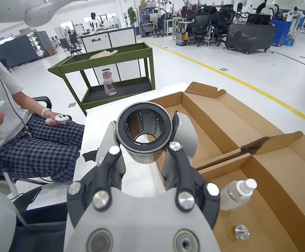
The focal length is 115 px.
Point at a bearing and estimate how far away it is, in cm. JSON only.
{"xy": [145, 153], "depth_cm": 9.7}
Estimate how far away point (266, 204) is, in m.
0.230
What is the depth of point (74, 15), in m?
4.127
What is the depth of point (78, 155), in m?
0.573
